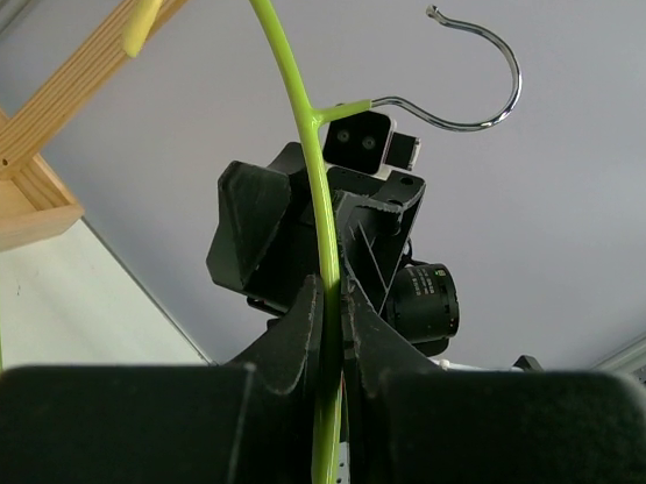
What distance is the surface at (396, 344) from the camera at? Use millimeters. It's roughly 91 millimeters from the lens.
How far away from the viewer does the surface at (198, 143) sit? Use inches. It's 28.4 inches away.
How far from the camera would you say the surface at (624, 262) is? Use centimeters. It's 68.3 centimeters away.
